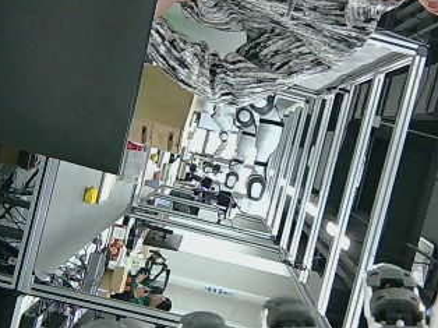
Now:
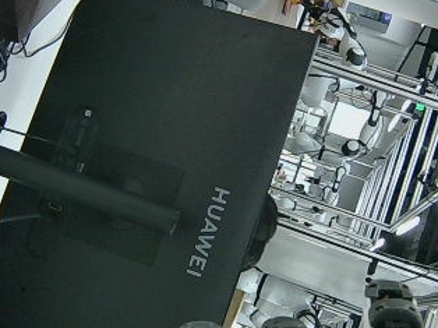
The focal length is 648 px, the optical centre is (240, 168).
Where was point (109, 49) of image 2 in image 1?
out of view
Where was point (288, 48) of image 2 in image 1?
out of view
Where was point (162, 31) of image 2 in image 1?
out of view
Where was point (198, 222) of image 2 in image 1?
out of view
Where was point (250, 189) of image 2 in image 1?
out of view
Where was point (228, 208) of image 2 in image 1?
out of view
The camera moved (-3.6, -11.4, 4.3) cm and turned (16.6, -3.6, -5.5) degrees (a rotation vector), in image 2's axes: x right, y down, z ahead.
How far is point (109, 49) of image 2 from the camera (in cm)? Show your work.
Same point in image 1: out of view, so can't triangulate
Estimated depth ≈ 81.7 cm
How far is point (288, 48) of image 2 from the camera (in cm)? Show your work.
Same point in image 1: out of view, so can't triangulate
Estimated depth ≈ 77.3 cm
